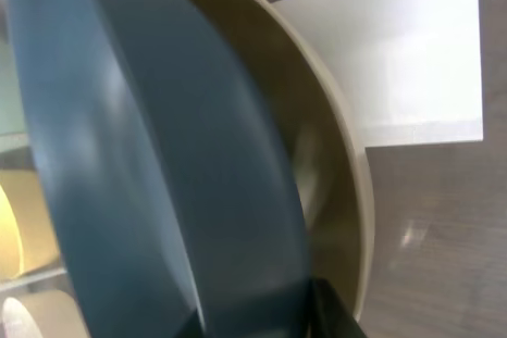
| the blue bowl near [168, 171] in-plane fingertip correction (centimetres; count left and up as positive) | (1.8, 4.3) |
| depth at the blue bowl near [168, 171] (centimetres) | 6.7 |
